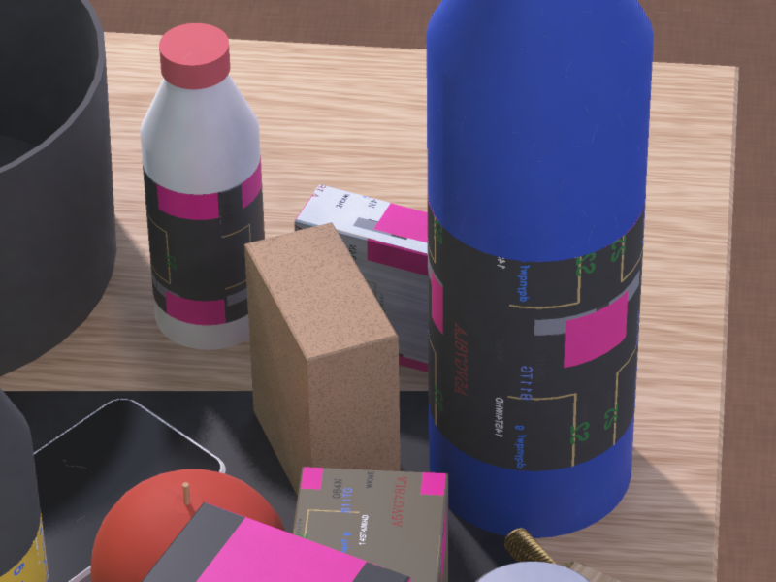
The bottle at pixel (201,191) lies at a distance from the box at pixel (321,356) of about 0.4 feet.
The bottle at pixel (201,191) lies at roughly 4.6 feet from the camera.
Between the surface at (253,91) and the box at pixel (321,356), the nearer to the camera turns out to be the box at pixel (321,356).
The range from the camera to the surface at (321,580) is 3.7 feet.
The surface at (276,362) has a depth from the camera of 4.5 feet.
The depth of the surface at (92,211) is 4.8 feet.
